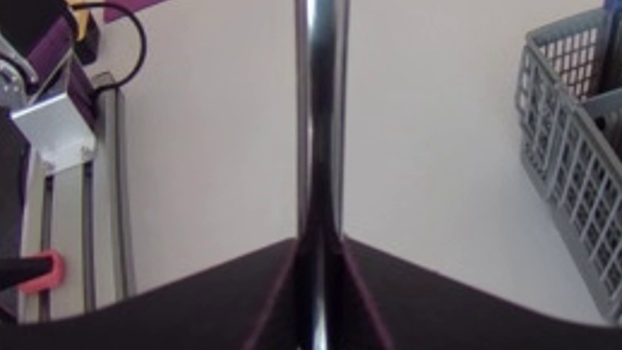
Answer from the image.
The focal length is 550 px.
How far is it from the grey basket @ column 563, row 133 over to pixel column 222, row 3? about 45.0 centimetres
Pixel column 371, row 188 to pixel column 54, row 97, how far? about 26.5 centimetres
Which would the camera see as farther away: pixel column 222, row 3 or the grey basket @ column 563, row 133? pixel column 222, row 3
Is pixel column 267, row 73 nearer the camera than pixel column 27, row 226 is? no
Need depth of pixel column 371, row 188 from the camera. about 41.2 centimetres
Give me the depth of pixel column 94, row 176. about 42.6 centimetres
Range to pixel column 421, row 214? about 38.9 centimetres
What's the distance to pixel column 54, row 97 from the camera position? about 41.0 centimetres
